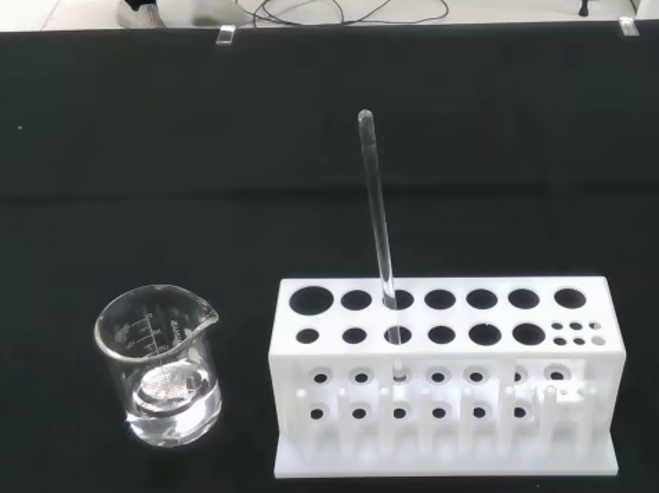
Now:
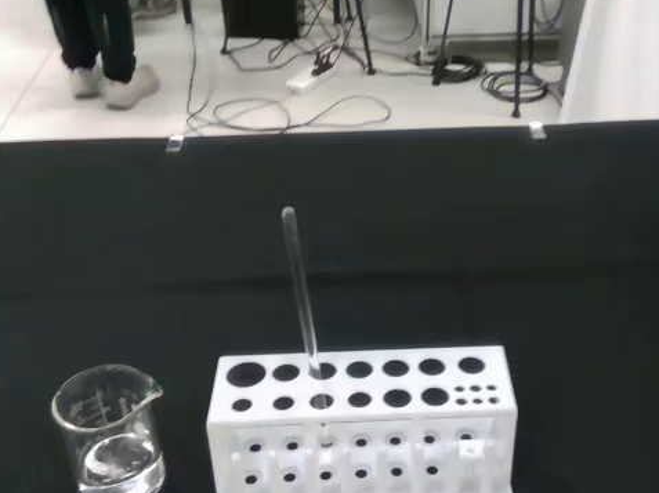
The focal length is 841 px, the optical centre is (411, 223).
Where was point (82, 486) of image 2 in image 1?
[130, 416]
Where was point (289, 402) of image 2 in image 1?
[361, 335]
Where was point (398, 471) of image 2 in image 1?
[481, 412]
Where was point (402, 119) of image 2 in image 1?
[461, 16]
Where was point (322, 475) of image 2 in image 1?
[395, 413]
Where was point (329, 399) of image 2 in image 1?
[406, 333]
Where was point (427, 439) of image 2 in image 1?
[515, 378]
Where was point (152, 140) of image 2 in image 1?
[201, 31]
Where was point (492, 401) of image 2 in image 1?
[596, 341]
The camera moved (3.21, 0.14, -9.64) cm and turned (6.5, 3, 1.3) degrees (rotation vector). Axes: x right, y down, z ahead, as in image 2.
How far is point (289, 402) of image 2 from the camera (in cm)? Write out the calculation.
In image 1: (361, 335)
Lens distortion: small
Corrected for the turn = (361, 335) rotated by (-6.5, -3, -1.3) degrees = (319, 436)
Disparity in y = 436 - 402 = 34 px
Pixels from centre = 436 - 223 = 213 px
Depth = (focal length · move down - pixels from centre · move ahead) / disparity = (841 · 0.14 - 213 · (-9.64)) / 34 = (117.74 - (-2053.32)) / 34 = 2171.06 / 34 = 63.9 cm
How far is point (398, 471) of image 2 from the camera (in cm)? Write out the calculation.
In image 1: (481, 412)
Lens distortion: small
Corrected for the turn = (481, 412) rotated by (-6.5, -3, -1.3) degrees = (444, 513)
Disparity in x = 444 - 398 = 46 px
Pixels from centre = 444 - 411 = 33 px
Depth = (focal length · move right - pixels from centre · move ahead) / disparity = (841 · 3.21 - 33 · (-9.64)) / 46 = (2699.61 - (-318.12)) / 46 = 3017.73 / 46 = 65.6 cm
